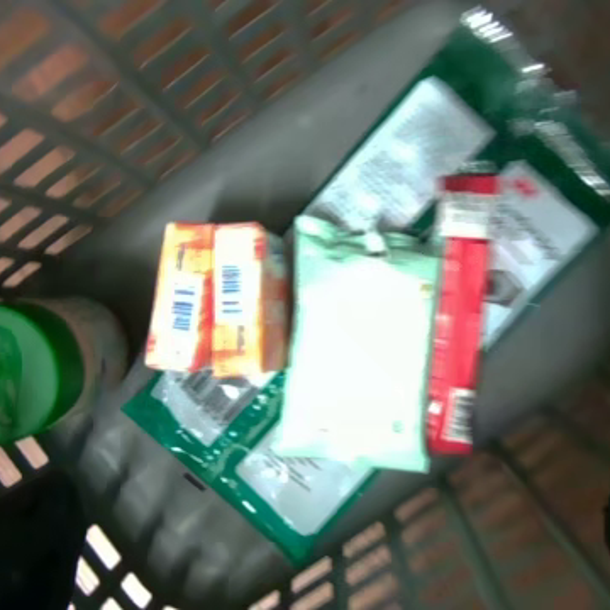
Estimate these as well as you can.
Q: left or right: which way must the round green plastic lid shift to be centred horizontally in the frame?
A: Right
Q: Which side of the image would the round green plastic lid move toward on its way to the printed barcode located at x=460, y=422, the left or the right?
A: Right
